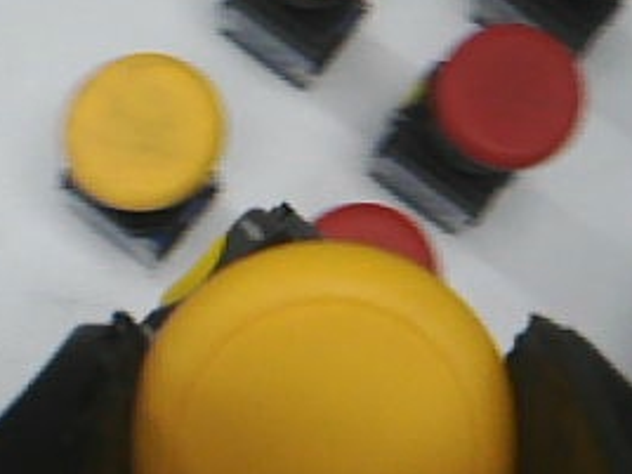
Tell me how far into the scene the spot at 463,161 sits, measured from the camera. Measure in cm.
about 29.5 centimeters
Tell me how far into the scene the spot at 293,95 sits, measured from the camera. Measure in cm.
about 35.2 centimeters
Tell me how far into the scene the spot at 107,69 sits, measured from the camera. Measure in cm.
about 26.9 centimeters
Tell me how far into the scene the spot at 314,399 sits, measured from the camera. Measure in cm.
about 11.5 centimeters
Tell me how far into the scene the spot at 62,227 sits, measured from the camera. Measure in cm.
about 33.4 centimeters
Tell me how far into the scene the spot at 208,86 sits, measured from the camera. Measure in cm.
about 27.3 centimeters
